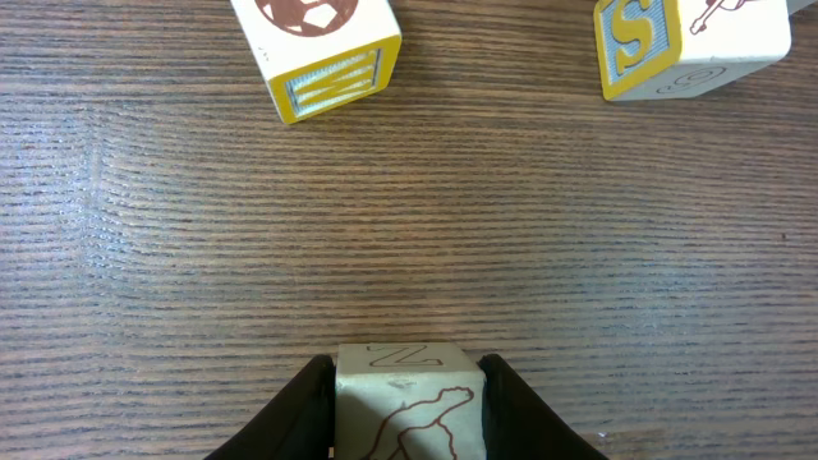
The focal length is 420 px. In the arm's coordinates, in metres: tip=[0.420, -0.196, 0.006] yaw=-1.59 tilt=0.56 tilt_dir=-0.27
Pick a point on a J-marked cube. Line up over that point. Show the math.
J-marked cube: pixel (407, 383)
Going straight down, the gripper lands at: (405, 377)
Offset right in the image ≈ -0.002 m
Offset up in the image ≈ 0.002 m
Image right, in the arm's axes = (cos(yaw), sin(yaw)) = (cos(-1.59), sin(-1.59)) = (-0.019, -1.000)
Image up, in the arm's axes = (-sin(yaw), cos(yaw)) = (1.000, -0.019)
Move = offset right × image right + offset up × image up = -0.002 × (-0.019, -1.000) + 0.002 × (1.000, -0.019) = (0.002, 0.002) m
Target = tip + move = (0.420, -0.196) + (0.002, 0.002) = (0.422, -0.194) m
Length of the move = √(0.002² + 0.002²) = 0.003 m
Lined up already (within 0.02 m)? 0.003 < 0.02, so yes
